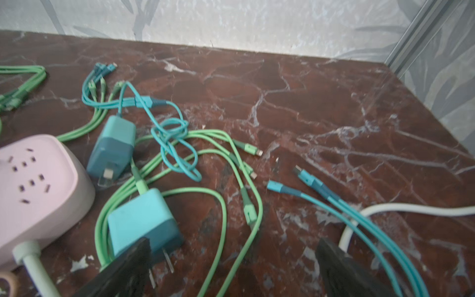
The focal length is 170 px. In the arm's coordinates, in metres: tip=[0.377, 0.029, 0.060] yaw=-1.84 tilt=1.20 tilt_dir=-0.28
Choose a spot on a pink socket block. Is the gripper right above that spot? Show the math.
Pink socket block: pixel (38, 180)
Going straight down, the gripper lands at: (227, 263)
Gap right in the picture ≈ -0.155 m
Gap up in the picture ≈ 0.050 m
Picture right, in the arm's axes = (cos(yaw), sin(yaw)) = (cos(-1.84), sin(-1.84)) = (-0.266, -0.964)
Picture up, in the arm's axes = (-sin(yaw), cos(yaw)) = (0.964, -0.266)
Move = gap right * picture right + gap up * picture up = -0.155 * (-0.266, -0.964) + 0.050 * (0.964, -0.266) = (0.089, 0.136) m
Goal = tip + move = (0.377, 0.029) + (0.089, 0.136) = (0.466, 0.165) m
Length of the move = sqrt(0.089^2 + 0.136^2) = 0.163 m
Lined up (within 0.02 m)? 0.163 >= 0.02, so no
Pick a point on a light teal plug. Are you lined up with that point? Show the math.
Light teal plug: pixel (144, 220)
Going straight down, the gripper lands at: (227, 263)
Gap right in the picture ≈ -0.063 m
Gap up in the picture ≈ 0.021 m
Picture right, in the arm's axes = (cos(yaw), sin(yaw)) = (cos(-1.84), sin(-1.84)) = (-0.266, -0.964)
Picture up, in the arm's axes = (-sin(yaw), cos(yaw)) = (0.964, -0.266)
Move = gap right * picture right + gap up * picture up = -0.063 * (-0.266, -0.964) + 0.021 * (0.964, -0.266) = (0.037, 0.055) m
Goal = tip + move = (0.377, 0.029) + (0.037, 0.055) = (0.414, 0.084) m
Length of the move = sqrt(0.037^2 + 0.055^2) = 0.066 m
Lined up (within 0.02 m)? 0.066 >= 0.02, so no
